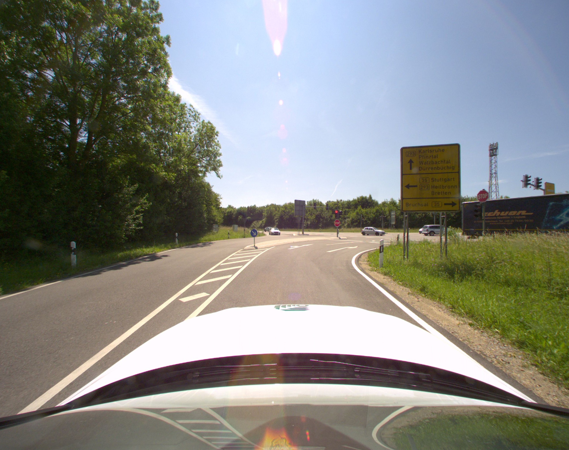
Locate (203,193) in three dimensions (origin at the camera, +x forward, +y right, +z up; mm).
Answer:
(25117, -9988, 3507)

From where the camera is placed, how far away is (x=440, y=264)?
683 cm

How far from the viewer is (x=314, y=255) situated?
10.9 m

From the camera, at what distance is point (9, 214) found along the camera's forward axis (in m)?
8.14

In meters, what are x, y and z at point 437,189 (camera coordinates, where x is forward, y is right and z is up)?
(7.94, 5.55, 1.28)

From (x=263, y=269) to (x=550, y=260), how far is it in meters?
7.55

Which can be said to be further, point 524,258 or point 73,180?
point 73,180

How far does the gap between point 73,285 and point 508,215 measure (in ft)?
92.7

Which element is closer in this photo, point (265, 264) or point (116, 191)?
point (265, 264)

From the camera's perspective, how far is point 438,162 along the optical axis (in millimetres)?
7951

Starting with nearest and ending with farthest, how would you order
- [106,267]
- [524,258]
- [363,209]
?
[524,258] → [106,267] → [363,209]

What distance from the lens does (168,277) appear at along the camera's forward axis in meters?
6.40

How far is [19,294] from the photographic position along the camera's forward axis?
5104 mm

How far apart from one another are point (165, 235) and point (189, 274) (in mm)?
16833

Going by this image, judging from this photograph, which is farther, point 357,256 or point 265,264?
point 357,256

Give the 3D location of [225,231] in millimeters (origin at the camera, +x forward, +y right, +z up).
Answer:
(33195, -9778, -1130)

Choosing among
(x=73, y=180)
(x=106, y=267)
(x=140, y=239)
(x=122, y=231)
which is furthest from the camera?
(x=140, y=239)

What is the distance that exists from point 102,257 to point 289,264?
875cm

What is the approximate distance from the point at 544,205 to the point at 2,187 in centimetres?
3263

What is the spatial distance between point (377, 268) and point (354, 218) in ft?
214

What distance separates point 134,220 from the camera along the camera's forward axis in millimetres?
16274

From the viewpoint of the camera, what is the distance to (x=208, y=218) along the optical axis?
29.8 meters

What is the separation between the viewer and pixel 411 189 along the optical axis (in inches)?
320
